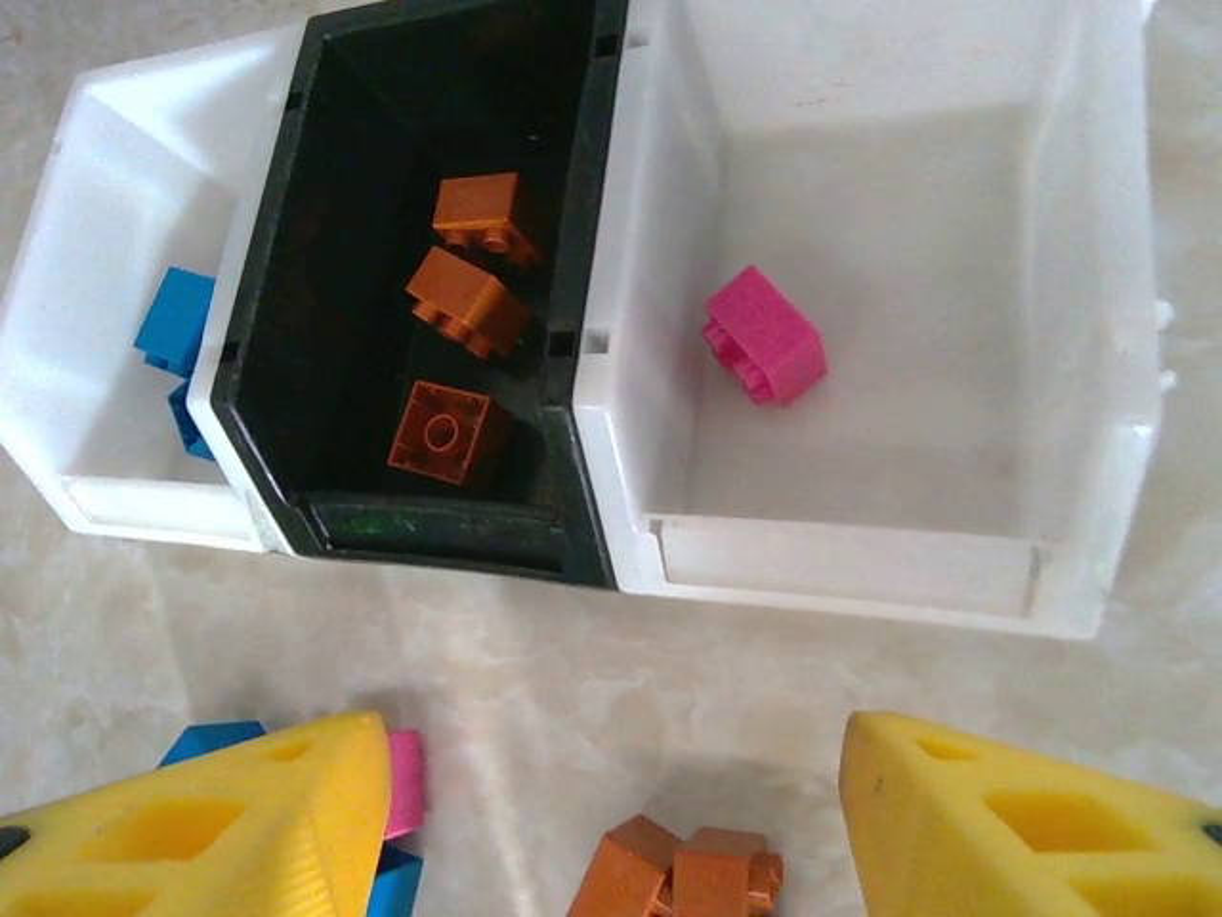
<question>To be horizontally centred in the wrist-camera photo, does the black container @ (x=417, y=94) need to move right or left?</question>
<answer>right</answer>
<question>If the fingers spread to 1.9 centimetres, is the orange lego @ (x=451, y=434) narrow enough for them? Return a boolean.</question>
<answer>false</answer>
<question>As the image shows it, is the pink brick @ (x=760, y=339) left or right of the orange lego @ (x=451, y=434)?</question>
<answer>right</answer>
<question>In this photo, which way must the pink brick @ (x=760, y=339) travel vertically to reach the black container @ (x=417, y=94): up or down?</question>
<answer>up</answer>
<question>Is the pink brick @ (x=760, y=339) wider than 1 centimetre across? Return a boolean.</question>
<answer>true</answer>
